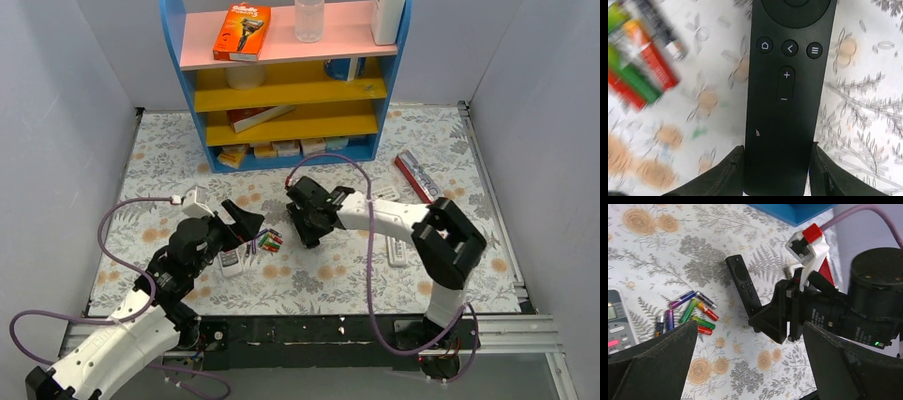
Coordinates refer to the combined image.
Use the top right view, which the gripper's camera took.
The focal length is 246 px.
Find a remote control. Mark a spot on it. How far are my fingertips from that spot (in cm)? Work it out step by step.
Where the fingertips would meet: pixel (777, 151), depth ~ 14.9 cm
Remote control: pixel (786, 80), depth ~ 12.2 cm
Ahead = object depth - fingertip depth = 12.2 - 14.9 = -2.7 cm
Right of the fingertips ~ 0.5 cm
Down from the fingertips ~ -3.9 cm
Distance = sqrt(ahead**2 + right**2 + down**2) = sqrt((-2.7)**2 + 0.5**2 + (-3.9)**2) = 4.8 cm
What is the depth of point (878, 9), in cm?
13.4
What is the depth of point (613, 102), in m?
0.168
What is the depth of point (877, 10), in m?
0.134
